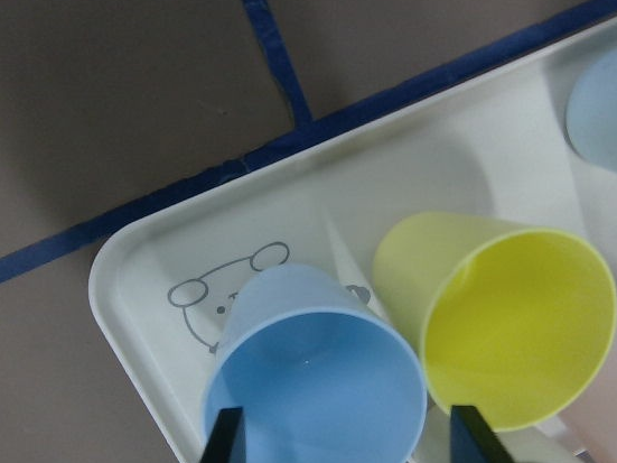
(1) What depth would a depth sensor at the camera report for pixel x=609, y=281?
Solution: 181 mm
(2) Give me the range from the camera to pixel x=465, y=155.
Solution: 243 mm
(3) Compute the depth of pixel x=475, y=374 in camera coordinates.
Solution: 212 mm
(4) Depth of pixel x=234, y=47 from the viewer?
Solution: 221 mm
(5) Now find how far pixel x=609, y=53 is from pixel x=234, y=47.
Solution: 162 mm
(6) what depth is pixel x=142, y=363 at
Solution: 238 mm
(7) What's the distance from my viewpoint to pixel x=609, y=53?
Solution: 226 mm
